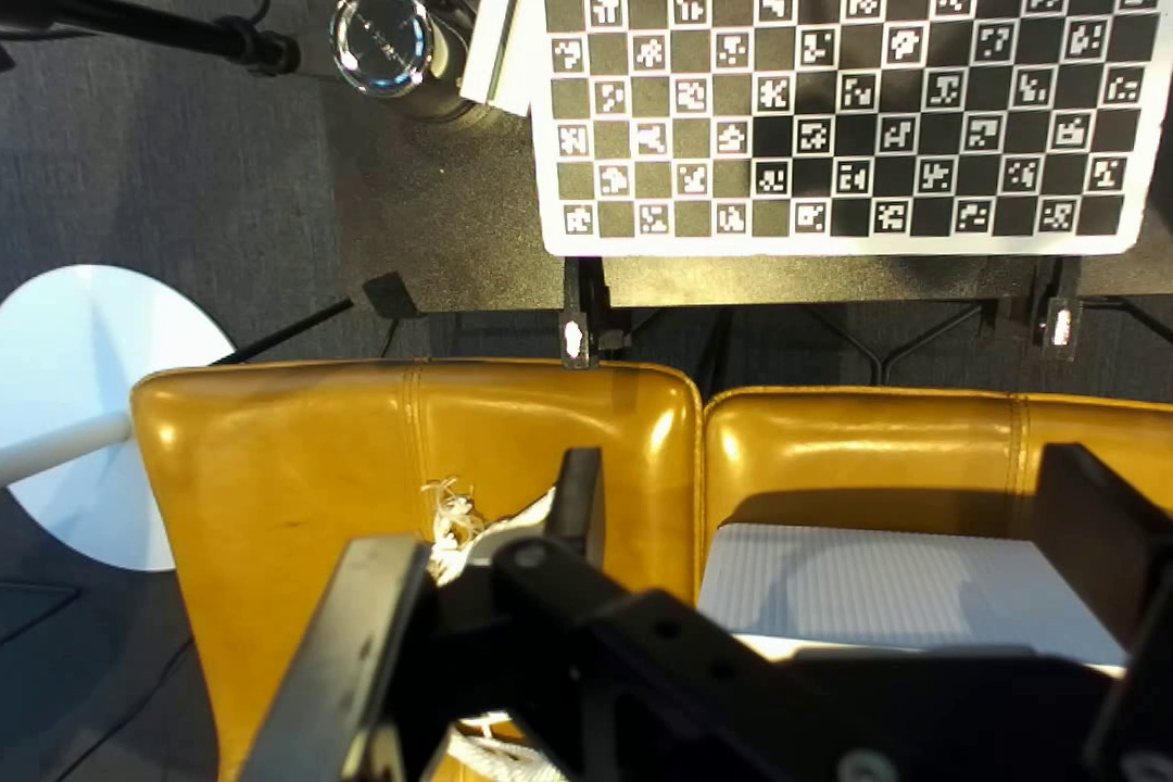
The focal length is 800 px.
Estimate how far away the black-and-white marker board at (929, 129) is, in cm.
37.5
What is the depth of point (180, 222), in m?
1.430
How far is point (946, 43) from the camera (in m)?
0.365
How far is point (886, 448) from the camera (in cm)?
57.2
